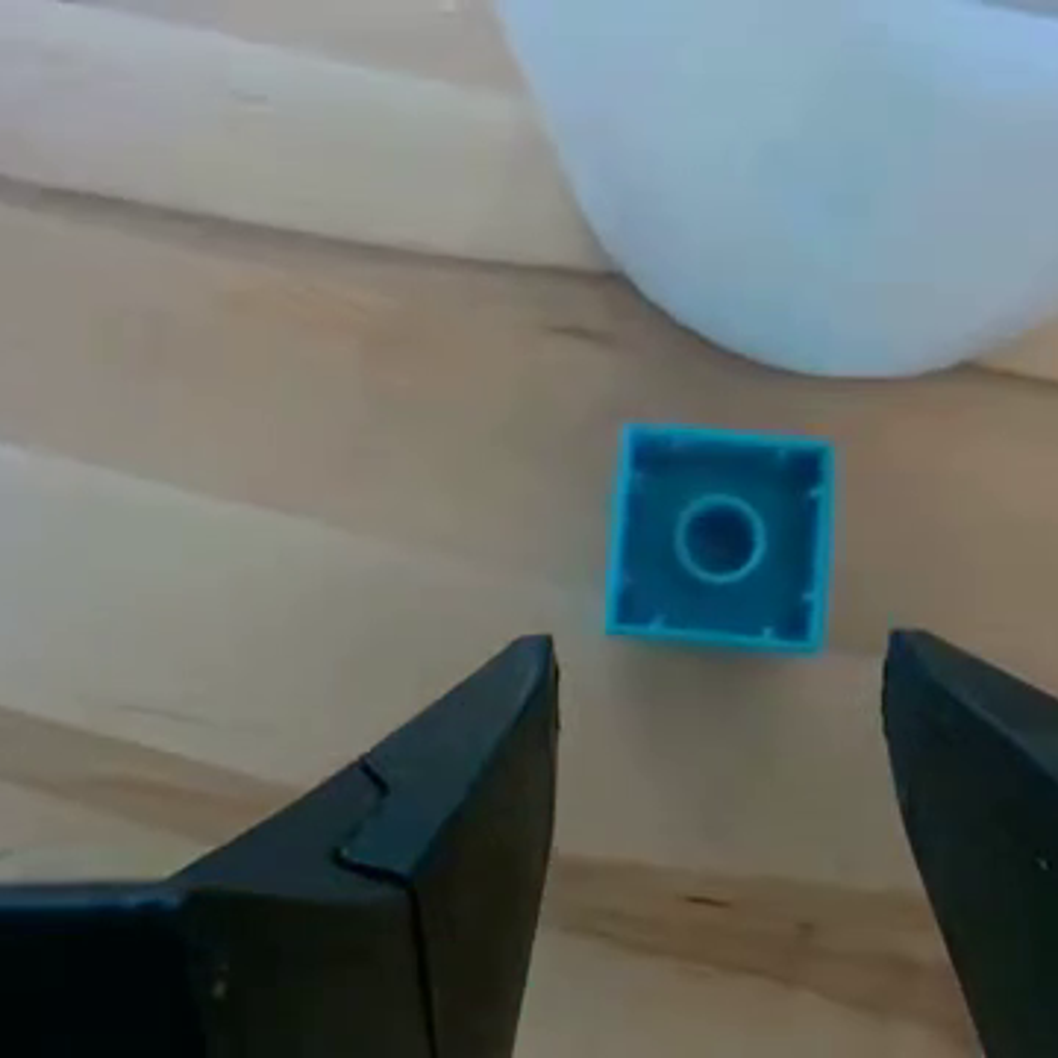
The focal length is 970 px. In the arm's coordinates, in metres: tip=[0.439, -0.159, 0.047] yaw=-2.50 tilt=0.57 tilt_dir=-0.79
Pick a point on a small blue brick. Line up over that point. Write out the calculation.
Small blue brick: pixel (715, 542)
Going straight down, the gripper lands at: (739, 700)
Gap right in the picture ≈ -0.003 m
Gap up in the picture ≈ 0.024 m
Picture right, in the arm's axes = (cos(yaw), sin(yaw)) = (cos(-2.50), sin(-2.50)) = (-0.801, -0.598)
Picture up, in the arm's axes = (-sin(yaw), cos(yaw)) = (0.598, -0.801)
Move = gap right × picture right + gap up × picture up = -0.003 × (-0.801, -0.598) + 0.024 × (0.598, -0.801) = (0.017, -0.017) m
Target = tip + move = (0.439, -0.159) + (0.017, -0.017) = (0.456, -0.176) m
Distance to move = √(0.017² + (-0.017)²) = 0.024 m
Lined up already (within 0.02 m)? 0.024 ≥ 0.02, so no
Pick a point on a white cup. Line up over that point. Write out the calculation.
White cup: pixel (1003, 177)
Going straight down, the gripper lands at: (739, 700)
Gap right in the picture ≈ 0.024 m
Gap up in the picture ≈ 0.046 m
Picture right, in the arm's axes = (cos(yaw), sin(yaw)) = (cos(-2.50), sin(-2.50)) = (-0.801, -0.598)
Picture up, in the arm's axes = (-sin(yaw), cos(yaw)) = (0.598, -0.801)
Move = gap right × picture right + gap up × picture up = 0.024 × (-0.801, -0.598) + 0.046 × (0.598, -0.801) = (0.008, -0.051) m
Target = tip + move = (0.439, -0.159) + (0.008, -0.051) = (0.447, -0.210) m
Distance to move = √(0.008² + (-0.051)²) = 0.052 m
Lined up already (within 0.02 m)? 0.052 ≥ 0.02, so no
